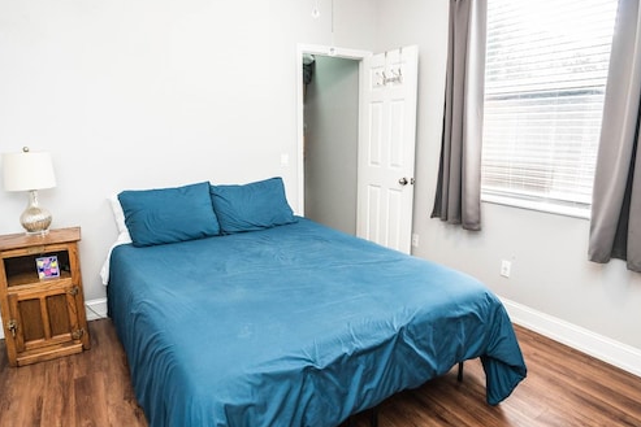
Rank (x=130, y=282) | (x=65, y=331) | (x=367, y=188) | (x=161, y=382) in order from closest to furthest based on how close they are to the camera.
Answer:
1. (x=161, y=382)
2. (x=130, y=282)
3. (x=65, y=331)
4. (x=367, y=188)

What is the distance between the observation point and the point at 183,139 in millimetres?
3058

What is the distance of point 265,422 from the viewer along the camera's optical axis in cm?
127

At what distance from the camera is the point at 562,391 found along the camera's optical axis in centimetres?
212

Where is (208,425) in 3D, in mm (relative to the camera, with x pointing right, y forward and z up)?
(-325, 1159, -612)

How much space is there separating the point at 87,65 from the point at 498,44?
111 inches

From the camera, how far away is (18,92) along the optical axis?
2.47 meters

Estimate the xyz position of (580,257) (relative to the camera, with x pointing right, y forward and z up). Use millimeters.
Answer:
(1575, 2471, -266)

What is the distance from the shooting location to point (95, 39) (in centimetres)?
264

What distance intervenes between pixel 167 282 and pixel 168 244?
72 cm

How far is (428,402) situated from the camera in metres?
2.00

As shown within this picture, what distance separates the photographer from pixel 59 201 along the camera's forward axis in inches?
106

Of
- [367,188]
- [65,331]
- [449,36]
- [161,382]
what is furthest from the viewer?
[367,188]

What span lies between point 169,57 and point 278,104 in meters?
0.94

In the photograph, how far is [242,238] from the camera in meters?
2.74

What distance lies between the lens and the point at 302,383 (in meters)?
1.35

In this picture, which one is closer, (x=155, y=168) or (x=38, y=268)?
(x=38, y=268)

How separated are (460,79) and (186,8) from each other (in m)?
2.10

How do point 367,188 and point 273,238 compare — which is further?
point 367,188

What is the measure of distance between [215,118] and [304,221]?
1.09 m

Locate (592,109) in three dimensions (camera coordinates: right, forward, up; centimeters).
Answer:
(158, 236, 61)

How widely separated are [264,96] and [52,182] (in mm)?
1717

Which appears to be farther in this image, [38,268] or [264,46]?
[264,46]
